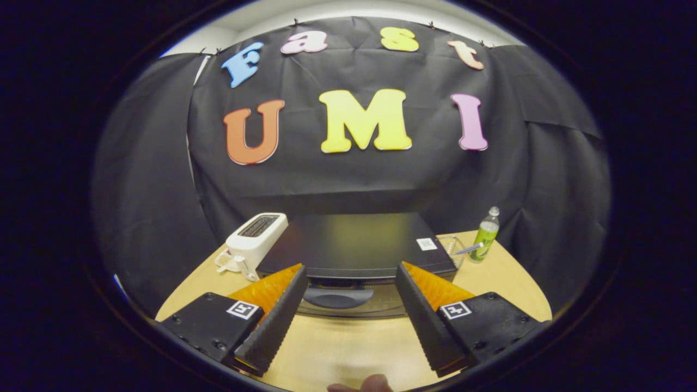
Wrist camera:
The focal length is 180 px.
Operator: From where this photo was taken, how far away is point (218, 263)? I need it in m.
Robot: approximately 0.418m
Operator: Tell me how far into the scene the black toaster oven located at (354, 243) sits, measured from the camera. I need it in m.
Robot: approximately 0.304m
Operator: How much more depth does point (264, 175) have than the white pop-up toaster located at (256, 237)? I need it in m.
Robot: approximately 0.256m
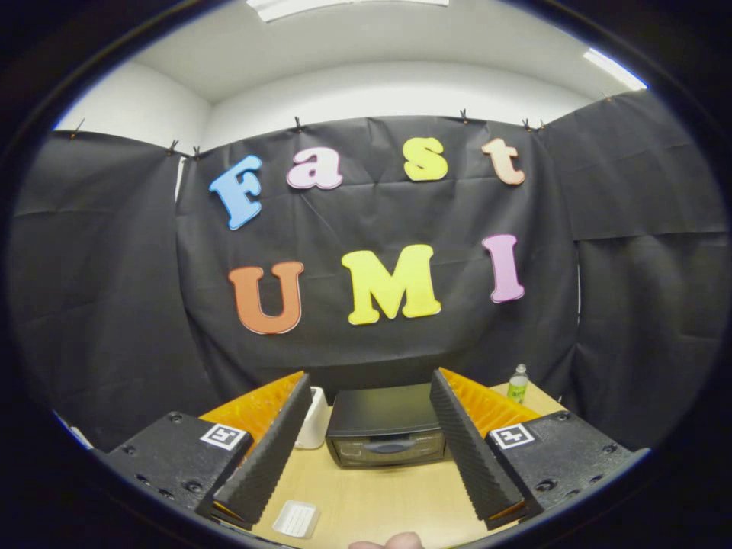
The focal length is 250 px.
Operator: From where this photo was taken, how far away is the small bottle located at (518, 383)? I need it in m.
Robot: approximately 0.553m
Operator: Tell me how far into the scene the toaster oven located at (386, 426) sits, measured from the camera. I need it in m.
Robot: approximately 0.442m
Operator: How much more depth does point (226, 175) have than the white container located at (313, 418)? I need it in m.
Robot: approximately 0.410m
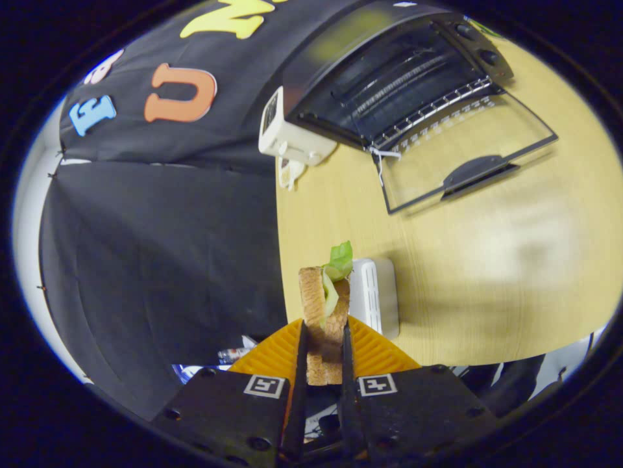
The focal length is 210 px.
Operator: From where this photo was taken, how far away is the table located at (488, 273)? I need it in m.
Robot: approximately 0.177m
Operator: Tell me how far into the scene point (446, 183) sits, measured from the camera. I need it in m.
Robot: approximately 0.226m
Operator: How much more depth does point (333, 164) have than point (459, 219)? I need it in m.
Robot: approximately 0.250m
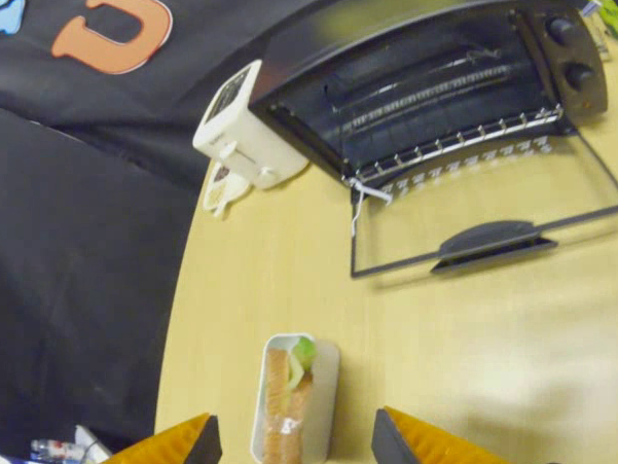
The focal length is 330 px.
Operator: From where this photo was taken, how far away is point (346, 201)? I need it in m.
Robot: approximately 0.448m
Operator: Tell me how far into the scene point (471, 271) sits, measured from the camera. I need it in m.
Robot: approximately 0.283m
Operator: How much more depth does the white appliance located at (246, 132) have than the small white tray located at (329, 394)? I need it in m.
Robot: approximately 0.154m
